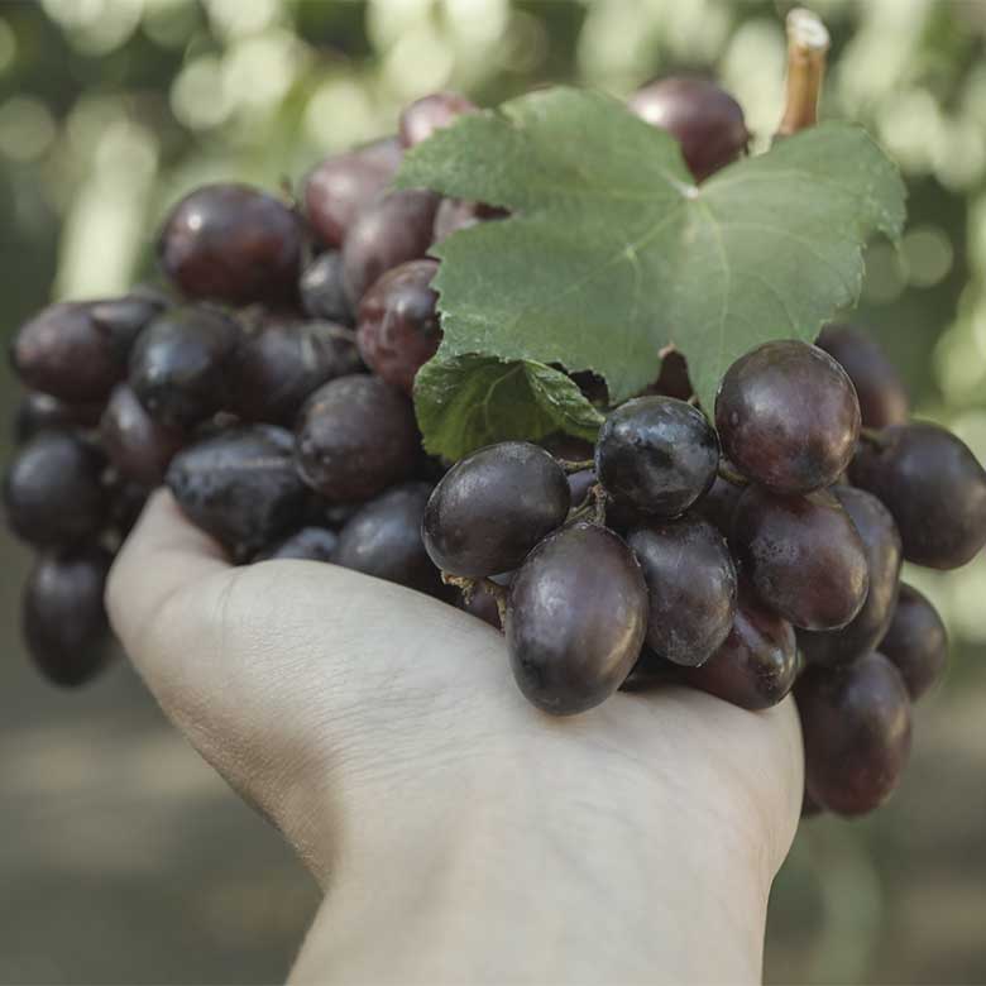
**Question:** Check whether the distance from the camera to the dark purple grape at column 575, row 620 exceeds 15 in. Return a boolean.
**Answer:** false

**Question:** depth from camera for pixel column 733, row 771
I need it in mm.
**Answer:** approx. 259 mm

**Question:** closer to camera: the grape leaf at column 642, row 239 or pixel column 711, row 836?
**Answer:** pixel column 711, row 836

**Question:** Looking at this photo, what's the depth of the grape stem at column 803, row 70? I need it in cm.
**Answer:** approx. 32.9 cm

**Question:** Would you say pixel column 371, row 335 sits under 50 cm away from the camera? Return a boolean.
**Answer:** true

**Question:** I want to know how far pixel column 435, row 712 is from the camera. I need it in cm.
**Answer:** approx. 25.8 cm

